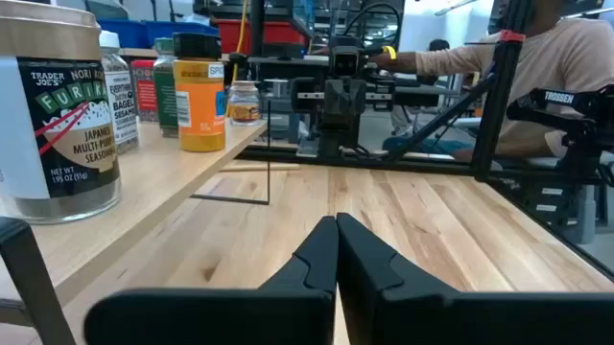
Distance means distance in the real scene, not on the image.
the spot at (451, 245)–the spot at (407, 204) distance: 12.9cm
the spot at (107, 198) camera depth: 19.2cm
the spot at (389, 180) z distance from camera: 65.9cm
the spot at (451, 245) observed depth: 44.0cm
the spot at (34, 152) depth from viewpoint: 16.3cm
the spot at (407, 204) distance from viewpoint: 55.6cm
